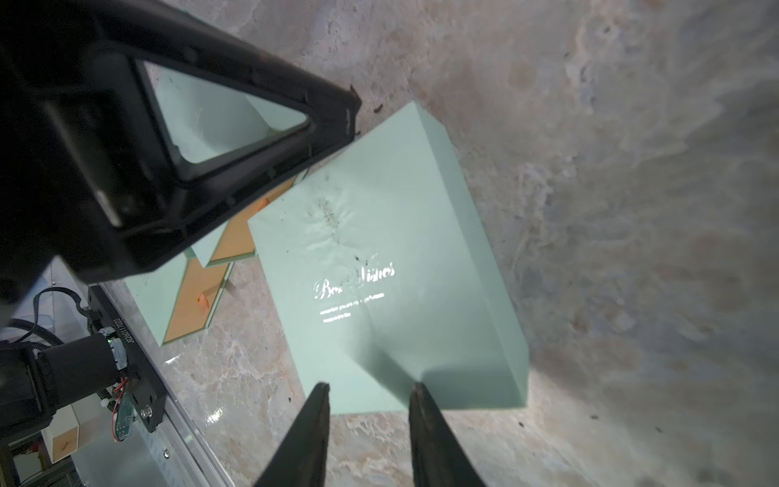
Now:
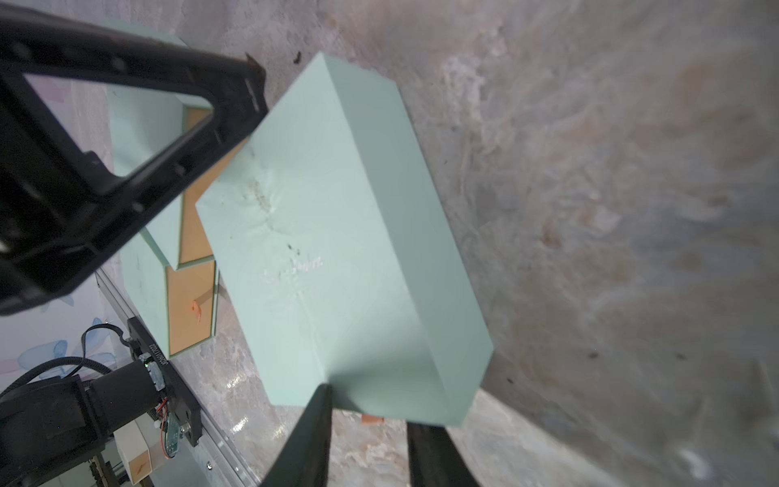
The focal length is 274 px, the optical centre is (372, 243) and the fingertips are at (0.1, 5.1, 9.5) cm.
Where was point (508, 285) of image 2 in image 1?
[535, 350]
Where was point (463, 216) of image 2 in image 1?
[509, 287]
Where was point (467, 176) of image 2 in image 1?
[520, 257]
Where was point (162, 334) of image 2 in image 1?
[161, 320]
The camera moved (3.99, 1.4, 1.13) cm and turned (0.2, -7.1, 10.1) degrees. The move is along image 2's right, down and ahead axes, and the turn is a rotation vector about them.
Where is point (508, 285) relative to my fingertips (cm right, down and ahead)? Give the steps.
Match in image 1: (535, 350)
Lens distortion: small
Corrected for the turn = (535, 350) rotated by (-0.2, 7.1, -10.1) degrees = (604, 325)
Disparity in x = 604 − 508 = 96 px
Pixels from centre = 604 − 372 = 232 px
Depth = (focal length × move right − pixels from centre × move ahead) ÷ disparity = (274 × 3.99 − 232 × 1.13) ÷ 96 = (1093.26 − 262.16) ÷ 96 = 831.1 ÷ 96 = 8.7 cm
Right of the camera = (x − centre x) × depth ÷ focal length = (508 − 372) × 8.7 ÷ 274 = 4.3 cm
Down from the camera = (y − centre y) × depth ÷ focal length = (285 − 243) × 8.7 ÷ 274 = 1.3 cm
Offset = (right, down, depth) − fingertips = (4.3, 1.3, 8.7) − (0.1, 5.1, 9.5) = (4.2, -3.8, -0.8) cm
Between the fingers? no
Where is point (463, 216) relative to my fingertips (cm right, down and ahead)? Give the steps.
Match in image 1: (509, 287)
Lens distortion: small
Corrected for the turn = (509, 287) rotated by (-0.2, 7.1, -10.1) degrees = (561, 262)
Disparity in x = 561 − 463 = 98 px
Pixels from centre = 561 − 372 = 189 px
Depth = (focal length × move right − pixels from centre × move ahead) ÷ disparity = (274 × 3.99 − 189 × 1.13) ÷ 98 = (1093.26 − 213.57) ÷ 98 = 879.69 ÷ 98 = 9.0 cm
Right of the camera = (x − centre x) × depth ÷ focal length = (463 − 372) × 9.0 ÷ 274 = 3.0 cm
Down from the camera = (y − centre y) × depth ÷ focal length = (216 − 243) × 9.0 ÷ 274 = -0.9 cm
Offset = (right, down, depth) − fingertips = (3.0, -0.9, 9.0) − (0.1, 5.1, 9.5) = (2.9, -6.0, -0.5) cm
Between the fingers? no
